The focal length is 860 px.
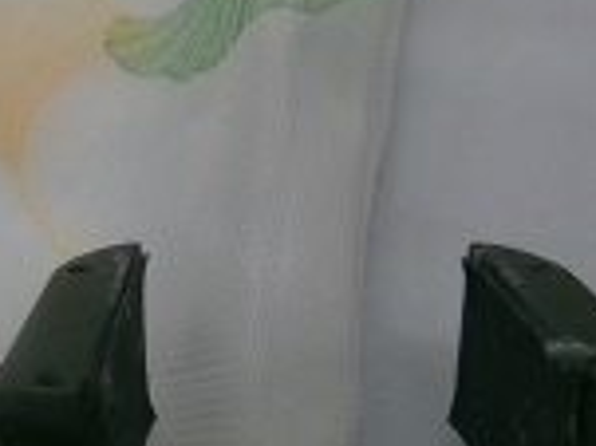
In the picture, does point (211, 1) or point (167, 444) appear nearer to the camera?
point (167, 444)

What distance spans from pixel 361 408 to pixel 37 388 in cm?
5.7

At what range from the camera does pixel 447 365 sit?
0.394 ft

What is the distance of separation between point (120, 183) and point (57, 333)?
0.184 ft

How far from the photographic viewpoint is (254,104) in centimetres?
13.7

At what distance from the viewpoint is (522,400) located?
0.269 feet

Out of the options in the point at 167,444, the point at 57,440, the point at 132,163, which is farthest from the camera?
the point at 132,163

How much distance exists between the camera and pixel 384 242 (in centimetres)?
12.9

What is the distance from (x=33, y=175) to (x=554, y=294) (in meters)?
0.085

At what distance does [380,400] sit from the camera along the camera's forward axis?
118 millimetres

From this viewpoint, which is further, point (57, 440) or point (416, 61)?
point (416, 61)

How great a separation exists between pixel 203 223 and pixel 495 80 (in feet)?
0.174

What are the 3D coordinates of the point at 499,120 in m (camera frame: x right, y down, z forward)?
(0.032, -0.016, 0.139)

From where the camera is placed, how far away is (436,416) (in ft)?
0.382

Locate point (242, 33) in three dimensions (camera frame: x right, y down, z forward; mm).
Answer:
(-9, -31, 145)

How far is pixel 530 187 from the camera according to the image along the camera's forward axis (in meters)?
0.133

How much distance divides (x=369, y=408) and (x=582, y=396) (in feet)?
0.157

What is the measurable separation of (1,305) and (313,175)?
5.1 cm

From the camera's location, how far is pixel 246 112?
0.449 ft

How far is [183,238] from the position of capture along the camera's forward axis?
0.418 feet

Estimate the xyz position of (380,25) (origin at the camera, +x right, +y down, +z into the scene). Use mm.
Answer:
(13, -32, 144)

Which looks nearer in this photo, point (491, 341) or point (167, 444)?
point (491, 341)

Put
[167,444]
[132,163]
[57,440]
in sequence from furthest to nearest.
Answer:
[132,163] > [167,444] > [57,440]
